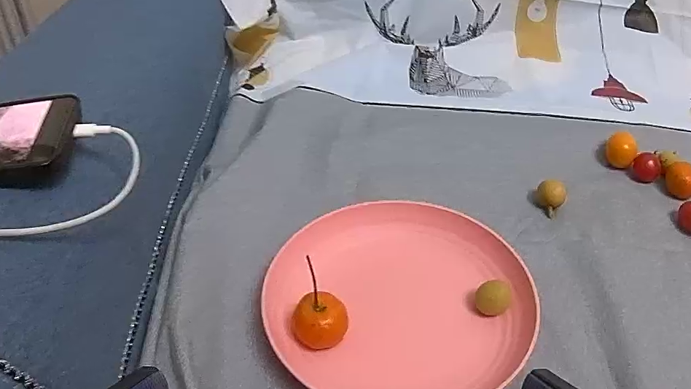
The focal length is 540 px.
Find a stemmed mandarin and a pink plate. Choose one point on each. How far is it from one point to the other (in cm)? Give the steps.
Stemmed mandarin: pixel (320, 322), depth ≈ 35.9 cm
Pink plate: pixel (400, 375), depth ≈ 36.1 cm
Gap across the image ≈ 6.6 cm
Depth gap = 36.1 - 35.9 = 0.2 cm
Straight-line distance = √(gap across the image² + depth gap²) = √(6.6² + 0.2²) = 6.6 cm
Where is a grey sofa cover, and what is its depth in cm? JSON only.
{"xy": [655, 339], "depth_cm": 37.5}
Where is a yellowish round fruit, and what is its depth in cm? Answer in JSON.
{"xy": [493, 298], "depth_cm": 38.8}
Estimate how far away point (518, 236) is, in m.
0.464
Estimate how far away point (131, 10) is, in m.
0.471
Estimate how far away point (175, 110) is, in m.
0.451
